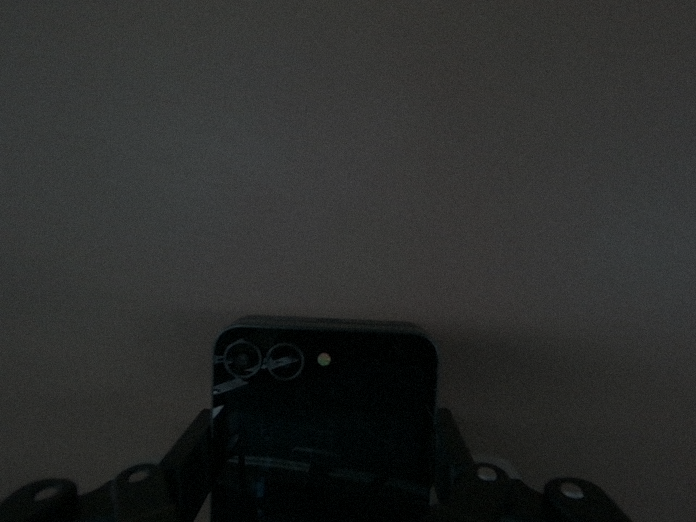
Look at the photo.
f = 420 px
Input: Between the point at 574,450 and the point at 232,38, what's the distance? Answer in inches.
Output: Roughly 9.9 in
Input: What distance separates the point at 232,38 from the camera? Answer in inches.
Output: Roughly 7.4 in
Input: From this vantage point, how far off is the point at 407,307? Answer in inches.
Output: Roughly 7.7 in
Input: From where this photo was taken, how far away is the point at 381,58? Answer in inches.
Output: Roughly 7.5 in
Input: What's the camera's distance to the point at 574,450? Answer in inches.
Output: Roughly 7.9 in
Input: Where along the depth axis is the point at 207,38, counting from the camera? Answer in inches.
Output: Roughly 7.4 in
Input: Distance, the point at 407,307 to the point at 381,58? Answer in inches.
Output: Roughly 4.5 in
